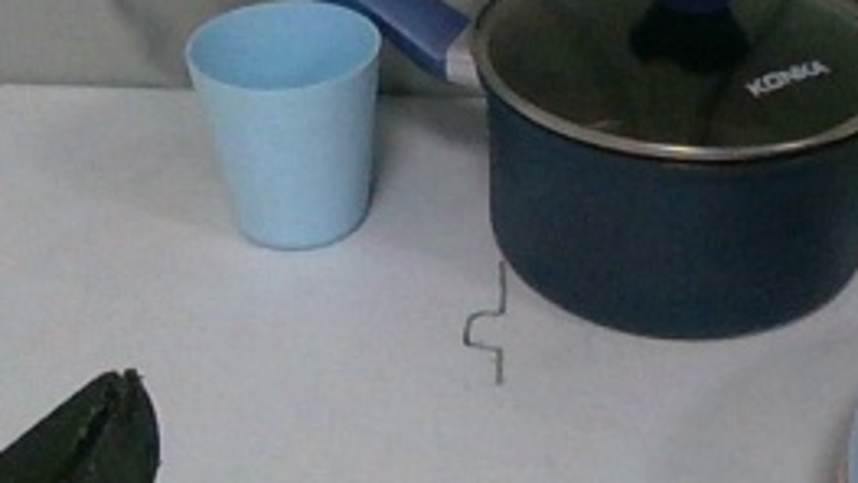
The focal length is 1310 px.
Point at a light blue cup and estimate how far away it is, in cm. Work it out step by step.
Position in the image: (298, 122)
Opposite edges: (283, 1), (283, 246)
Span in pixels = 246 - 1 = 245 px
Actual span: about 10.3 cm
Depth = focal length * actual span / span in pixels = 1310 * 10.3 / 245 = 55.1 cm
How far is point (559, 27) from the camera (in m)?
0.519
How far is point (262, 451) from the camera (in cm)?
44.9
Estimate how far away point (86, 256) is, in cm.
54.1
